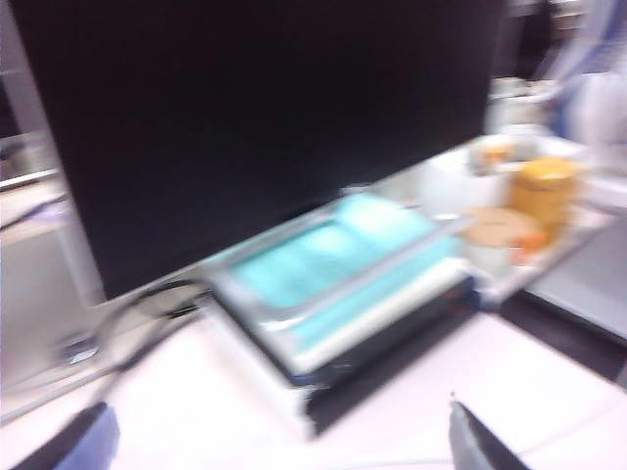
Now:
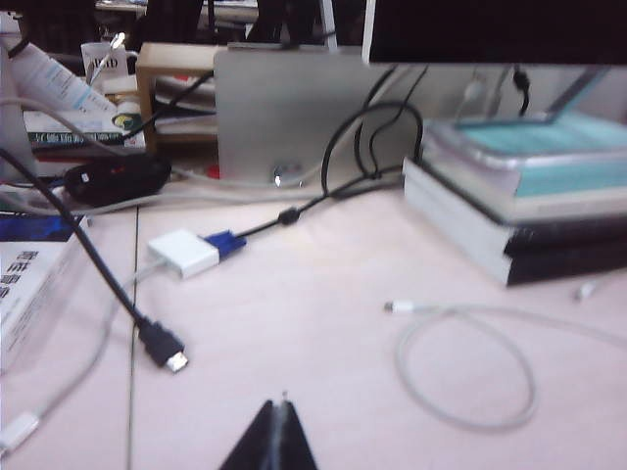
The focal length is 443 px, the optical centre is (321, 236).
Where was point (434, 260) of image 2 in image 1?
[246, 427]
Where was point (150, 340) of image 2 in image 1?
out of view
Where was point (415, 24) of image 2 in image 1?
[139, 249]
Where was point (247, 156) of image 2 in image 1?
[17, 349]
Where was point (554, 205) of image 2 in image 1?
[340, 341]
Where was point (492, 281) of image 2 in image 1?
[303, 437]
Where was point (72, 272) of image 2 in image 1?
out of view
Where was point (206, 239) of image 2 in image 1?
out of view
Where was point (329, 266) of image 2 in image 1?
out of view
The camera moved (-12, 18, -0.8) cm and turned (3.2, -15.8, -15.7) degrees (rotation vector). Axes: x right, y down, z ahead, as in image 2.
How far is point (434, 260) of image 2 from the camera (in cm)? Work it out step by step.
In image 1: (246, 427)
Lens distortion: small
With the camera's turn undone = (246, 427) rotated by (-3.2, 15.8, 15.7) degrees = (315, 441)
Shift in y = 441 − 260 = 181 px
Pixels from centre = 441 − 236 = 205 px
Depth = (focal length × move down − pixels from centre × move ahead) ÷ shift = (443 × 18 − 205 × (-0.8)) ÷ 181 = (7974 − (-164)) ÷ 181 = 8138 ÷ 181 = 45.0 cm
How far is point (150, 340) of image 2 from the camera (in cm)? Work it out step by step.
In image 1: out of view, so can't triangulate
Depth by eye ≈ 30.8 cm
